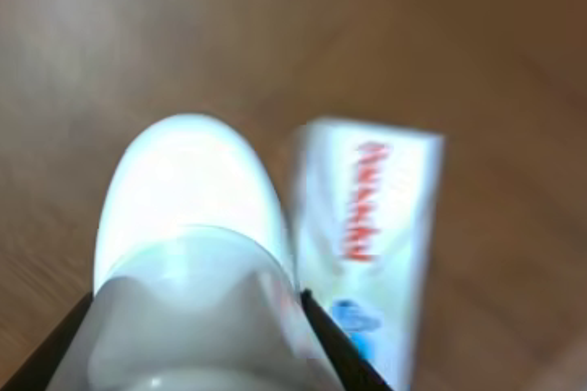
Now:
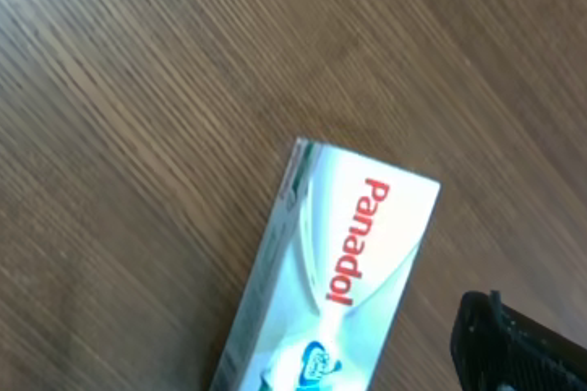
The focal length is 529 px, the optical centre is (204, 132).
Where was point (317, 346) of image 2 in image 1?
[348, 304]
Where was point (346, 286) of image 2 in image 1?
[364, 243]
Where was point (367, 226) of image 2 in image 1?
[375, 184]
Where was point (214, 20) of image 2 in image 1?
[211, 39]
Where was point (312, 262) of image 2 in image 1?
[329, 226]
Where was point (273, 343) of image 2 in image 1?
hidden
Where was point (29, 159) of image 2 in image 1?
[78, 177]
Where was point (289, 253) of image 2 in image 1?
[304, 220]
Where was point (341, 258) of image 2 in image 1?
[351, 219]
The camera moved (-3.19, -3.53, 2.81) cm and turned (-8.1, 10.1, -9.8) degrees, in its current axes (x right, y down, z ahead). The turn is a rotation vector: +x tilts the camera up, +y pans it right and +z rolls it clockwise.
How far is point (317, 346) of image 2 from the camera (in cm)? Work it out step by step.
Same point in image 1: (348, 304)
Lens distortion: small
Corrected for the turn = (348, 304) rotated by (8.1, -10.1, 9.8) degrees = (225, 234)
Shift in y = 234 − 346 = -112 px
Pixels from centre = 234 − 132 = 102 px
Depth = (focal length × move down − pixels from centre × move ahead) ÷ shift = (529 × (-3.53) − 102 × 2.81) ÷ (-112) = (-1867.37 − 286.62) ÷ (-112) = -2153.99 ÷ (-112) = 19.2 cm
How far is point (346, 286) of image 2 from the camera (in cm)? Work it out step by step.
Same point in image 1: (364, 243)
Lens distortion: small
Corrected for the turn = (364, 243) rotated by (8.1, -10.1, 9.8) degrees = (251, 181)
Shift in y = 181 − 286 = -105 px
Pixels from centre = 181 − 132 = 49 px
Depth = (focal length × move down − pixels from centre × move ahead) ÷ shift = (529 × (-3.53) − 49 × 2.81) ÷ (-105) = (-1867.37 − 137.69) ÷ (-105) = -2005.06 ÷ (-105) = 19.1 cm
